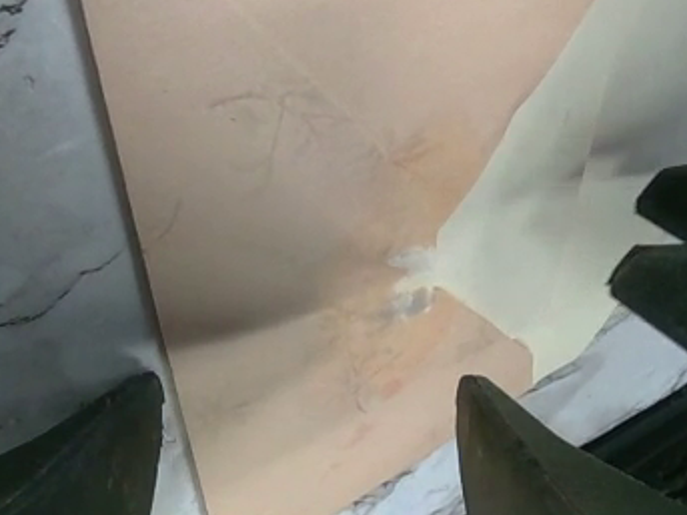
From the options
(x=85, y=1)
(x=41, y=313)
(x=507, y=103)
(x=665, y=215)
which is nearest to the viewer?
(x=85, y=1)

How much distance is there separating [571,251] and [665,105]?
0.149 feet

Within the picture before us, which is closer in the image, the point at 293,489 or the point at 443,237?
the point at 443,237

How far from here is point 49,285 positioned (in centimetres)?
12.5

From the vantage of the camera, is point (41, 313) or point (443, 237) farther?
point (443, 237)

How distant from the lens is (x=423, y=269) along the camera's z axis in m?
0.183

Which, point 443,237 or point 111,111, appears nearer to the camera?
point 111,111

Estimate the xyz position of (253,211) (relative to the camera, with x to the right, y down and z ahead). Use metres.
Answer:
(-0.016, -0.008, 0.142)

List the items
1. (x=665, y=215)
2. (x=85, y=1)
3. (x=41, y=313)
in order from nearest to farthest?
(x=85, y=1), (x=41, y=313), (x=665, y=215)

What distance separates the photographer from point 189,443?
0.166 metres

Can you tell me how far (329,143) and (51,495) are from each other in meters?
0.079

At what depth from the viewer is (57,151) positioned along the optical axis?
0.114 meters

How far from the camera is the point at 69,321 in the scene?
0.430ft

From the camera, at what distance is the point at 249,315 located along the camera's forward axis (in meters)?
0.155

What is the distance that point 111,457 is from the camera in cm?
11.5

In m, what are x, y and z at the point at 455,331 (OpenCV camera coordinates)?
(0.029, 0.020, 0.206)

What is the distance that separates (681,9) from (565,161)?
44 millimetres

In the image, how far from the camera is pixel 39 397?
136 millimetres

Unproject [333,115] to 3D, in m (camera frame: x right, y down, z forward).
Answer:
(-0.002, -0.025, 0.141)

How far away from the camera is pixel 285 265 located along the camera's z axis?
0.506 feet

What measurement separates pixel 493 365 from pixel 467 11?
116 mm

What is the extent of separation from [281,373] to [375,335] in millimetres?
26

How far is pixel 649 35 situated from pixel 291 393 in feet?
0.389
